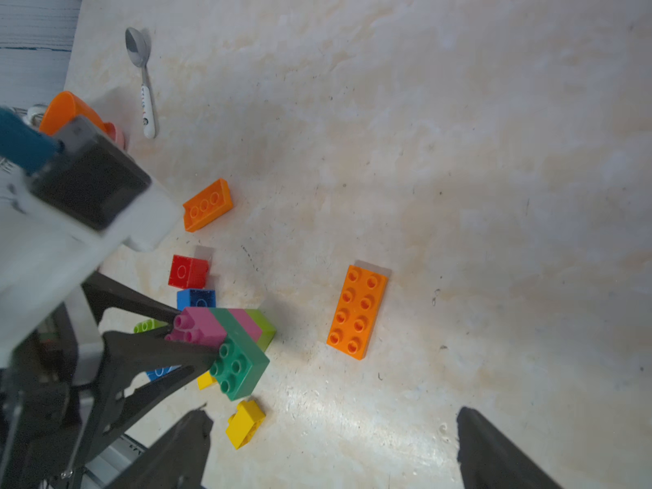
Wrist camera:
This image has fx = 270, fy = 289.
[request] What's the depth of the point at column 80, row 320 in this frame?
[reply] 0.128 metres
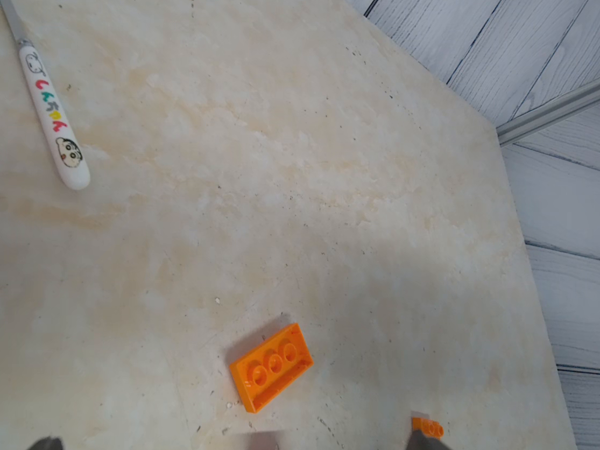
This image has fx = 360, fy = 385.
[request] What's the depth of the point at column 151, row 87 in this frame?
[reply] 0.251 metres
